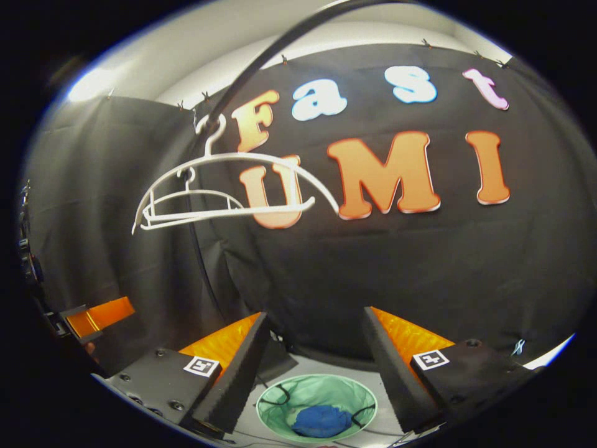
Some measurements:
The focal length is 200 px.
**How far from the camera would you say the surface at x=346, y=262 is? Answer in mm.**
approx. 604 millimetres

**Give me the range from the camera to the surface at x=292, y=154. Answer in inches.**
approx. 24 inches

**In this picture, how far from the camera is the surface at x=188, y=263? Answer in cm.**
approx. 73 centimetres

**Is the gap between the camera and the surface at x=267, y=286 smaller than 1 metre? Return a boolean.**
true

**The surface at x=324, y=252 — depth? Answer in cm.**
approx. 63 centimetres

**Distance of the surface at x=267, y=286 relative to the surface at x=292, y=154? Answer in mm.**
approx. 555 millimetres

